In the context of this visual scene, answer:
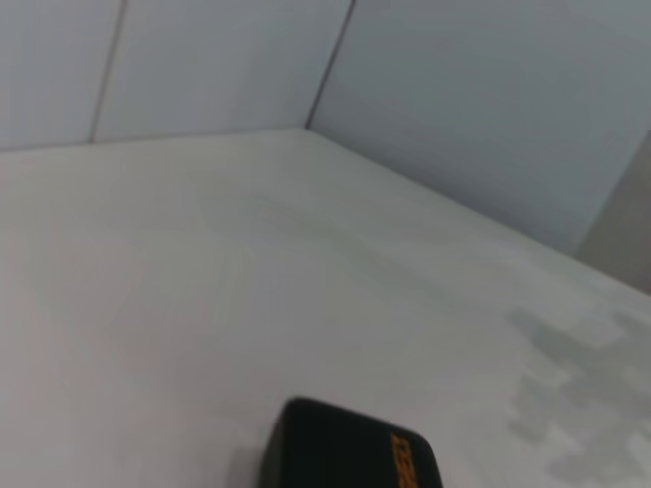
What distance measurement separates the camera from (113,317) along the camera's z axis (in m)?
0.309

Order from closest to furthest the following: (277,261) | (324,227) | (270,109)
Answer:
(277,261) → (324,227) → (270,109)

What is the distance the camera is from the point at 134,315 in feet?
1.040

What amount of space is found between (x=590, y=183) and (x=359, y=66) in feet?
1.031

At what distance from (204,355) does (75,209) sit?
14.8 centimetres

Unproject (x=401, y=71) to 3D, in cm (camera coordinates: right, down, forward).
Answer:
(10.3, -21.9, 77.5)

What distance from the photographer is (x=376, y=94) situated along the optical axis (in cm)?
79.1

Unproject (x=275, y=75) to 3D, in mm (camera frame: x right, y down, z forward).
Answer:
(-48, -191, 691)

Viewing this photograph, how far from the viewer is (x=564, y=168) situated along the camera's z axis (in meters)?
0.743

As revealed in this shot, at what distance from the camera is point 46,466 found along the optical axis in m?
0.220

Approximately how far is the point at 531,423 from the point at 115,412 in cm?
23.9

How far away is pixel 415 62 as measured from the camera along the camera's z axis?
0.767 metres

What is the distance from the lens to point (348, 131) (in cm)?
81.5

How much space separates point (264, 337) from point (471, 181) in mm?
507

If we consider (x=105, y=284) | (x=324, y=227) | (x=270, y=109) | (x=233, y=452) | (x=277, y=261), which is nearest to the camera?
(x=233, y=452)

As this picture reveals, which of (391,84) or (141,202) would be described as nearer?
(141,202)

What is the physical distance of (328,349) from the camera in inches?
14.03

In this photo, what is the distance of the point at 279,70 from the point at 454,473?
0.512 metres

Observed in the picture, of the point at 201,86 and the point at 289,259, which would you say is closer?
the point at 289,259

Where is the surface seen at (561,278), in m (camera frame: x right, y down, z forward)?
(0.251, 0.032, 0.644)

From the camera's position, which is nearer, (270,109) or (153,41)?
(153,41)

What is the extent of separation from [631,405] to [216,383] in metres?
0.309

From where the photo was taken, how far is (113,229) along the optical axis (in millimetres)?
389
